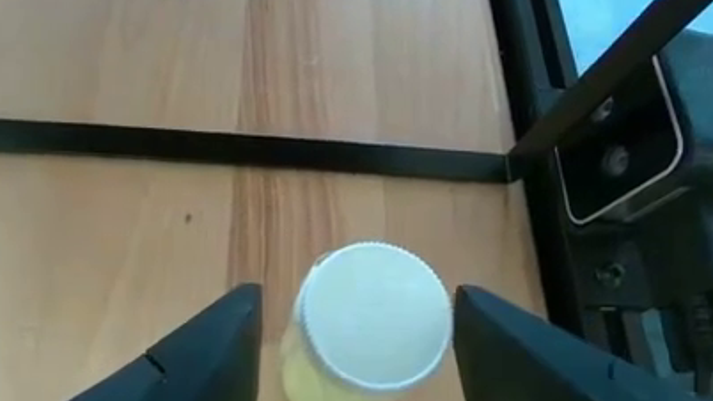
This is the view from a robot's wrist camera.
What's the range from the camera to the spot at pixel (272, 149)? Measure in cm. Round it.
It's about 18 cm away.
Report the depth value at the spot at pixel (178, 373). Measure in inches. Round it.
3 in, roughly.
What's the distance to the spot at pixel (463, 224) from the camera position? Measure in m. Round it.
About 0.19 m from the camera.
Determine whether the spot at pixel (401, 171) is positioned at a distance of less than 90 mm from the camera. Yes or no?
No
